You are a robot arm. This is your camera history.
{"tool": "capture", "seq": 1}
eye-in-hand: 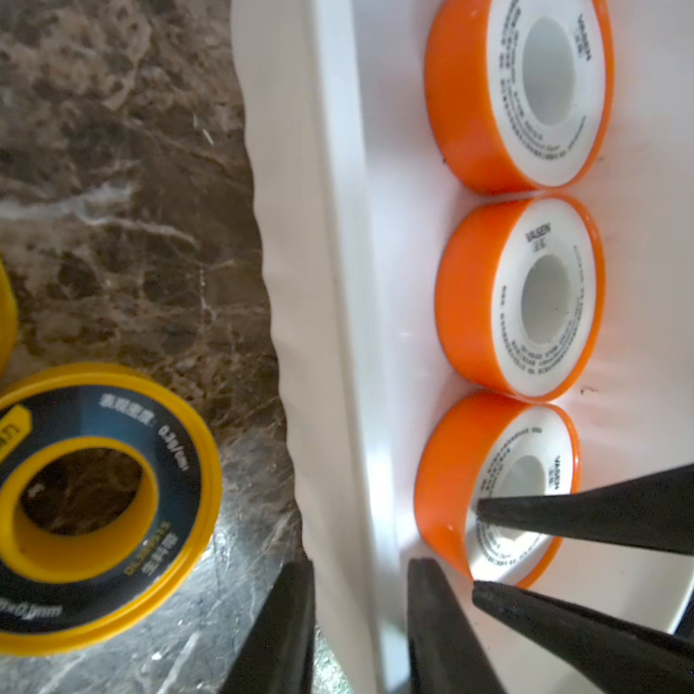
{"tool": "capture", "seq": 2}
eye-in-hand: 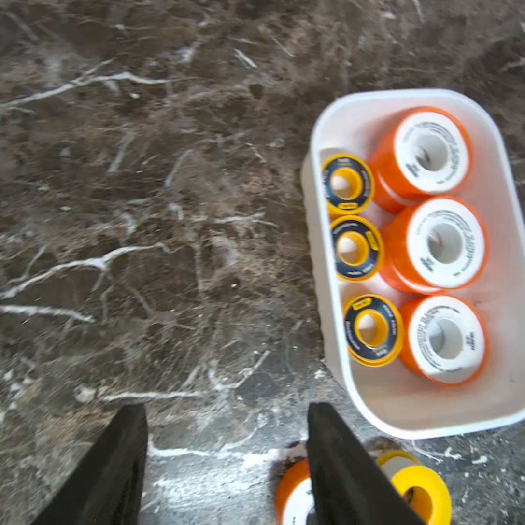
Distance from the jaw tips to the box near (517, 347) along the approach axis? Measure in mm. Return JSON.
{"value_mm": 129}
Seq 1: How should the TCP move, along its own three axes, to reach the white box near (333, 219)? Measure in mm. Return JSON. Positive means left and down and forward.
{"left_mm": 4, "down_mm": -74, "forward_mm": 0}
